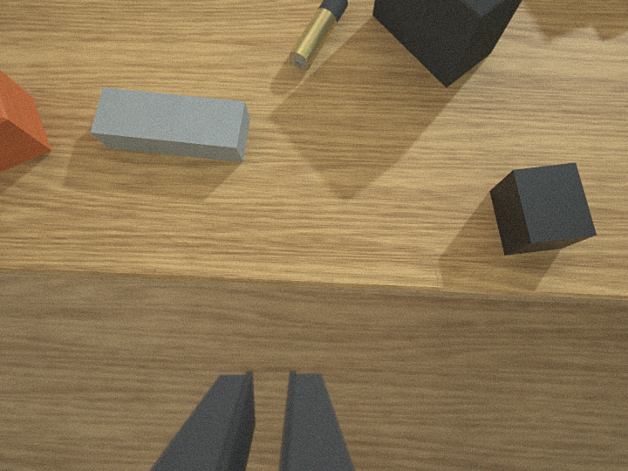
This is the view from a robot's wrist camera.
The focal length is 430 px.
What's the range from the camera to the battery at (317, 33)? I'd estimate 25.1cm.
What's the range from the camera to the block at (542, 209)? I'd estimate 20.5cm.
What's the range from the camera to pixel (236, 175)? I'd estimate 24.5cm.
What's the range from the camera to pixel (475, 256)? I'd estimate 23.1cm.
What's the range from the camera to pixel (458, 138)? I'd estimate 24.8cm.
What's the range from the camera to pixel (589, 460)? I'd estimate 76.8cm.
